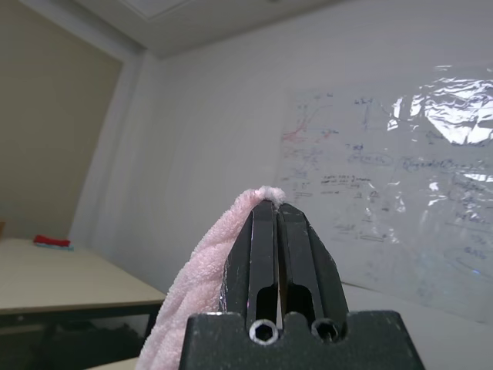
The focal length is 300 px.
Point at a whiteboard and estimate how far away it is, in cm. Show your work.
Location: (401, 161)
Edge pixels: (384, 81), (384, 291)
Apparent span = 291 - 81 = 210 px
Actual span ≈ 92.9 cm
Depth = focal length · actual span / apparent span = 300 · 92.9 / 210 = 132.7 cm
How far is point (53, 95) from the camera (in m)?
2.23
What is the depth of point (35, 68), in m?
2.14
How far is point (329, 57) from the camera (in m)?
1.61
